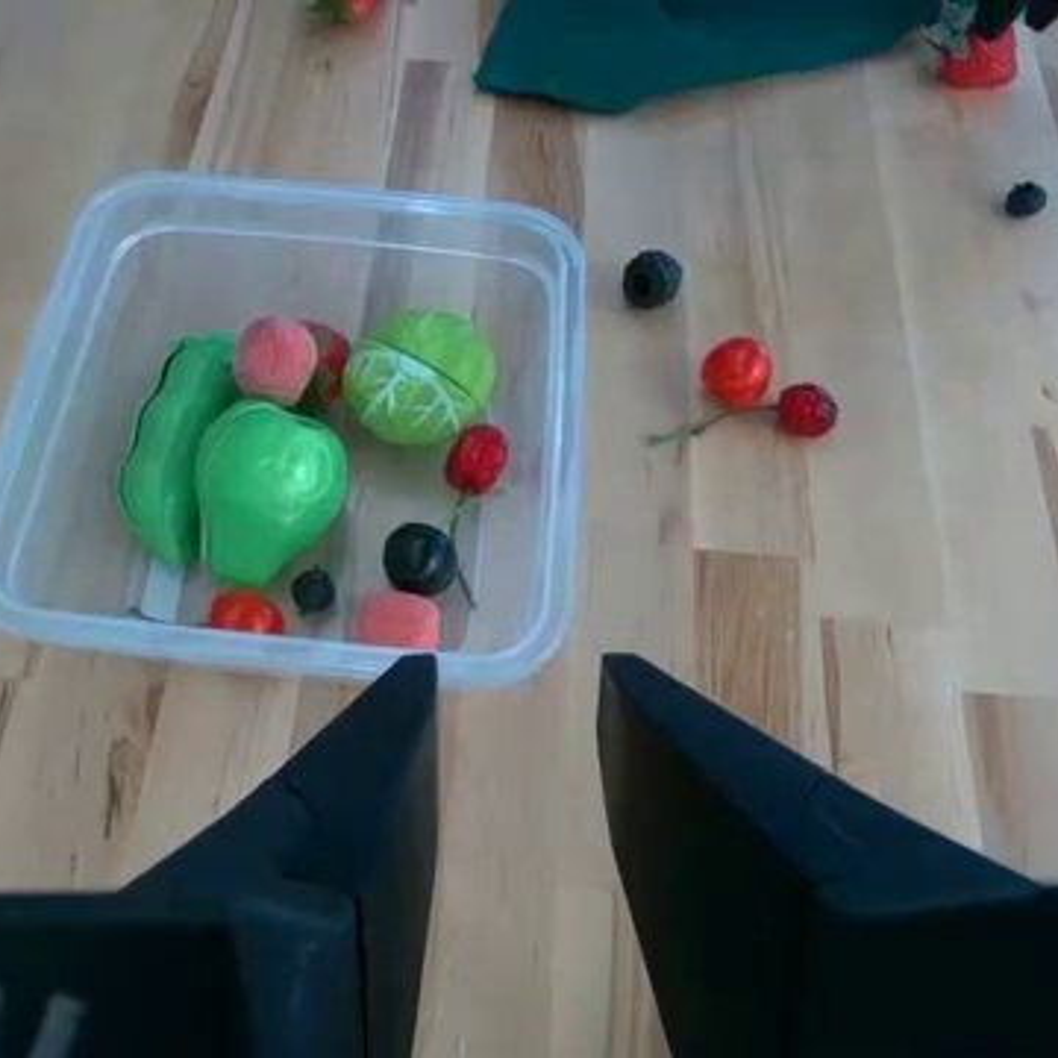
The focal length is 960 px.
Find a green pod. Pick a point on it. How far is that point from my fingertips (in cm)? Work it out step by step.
Where the fingertips would meet: at (525, 696), depth ≈ 10.9 cm
Green pod: at (198, 392), depth ≈ 34.0 cm
Forward = object depth − fingertip depth = 34.0 − 10.9 = 23.1 cm
Right of the fingertips ≈ -9.4 cm
Down from the fingertips ≈ -6.9 cm
Straight-line distance = √(forward² + right² + down²) = √(23.1² + (-9.4)² + (-6.9)²) = 25.9 cm
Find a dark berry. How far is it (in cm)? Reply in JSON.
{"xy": [653, 274], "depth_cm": 38.1}
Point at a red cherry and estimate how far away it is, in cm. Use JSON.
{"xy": [806, 407], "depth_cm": 36.2}
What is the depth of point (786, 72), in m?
0.47
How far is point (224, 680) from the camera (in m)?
0.32
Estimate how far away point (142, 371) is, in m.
0.38
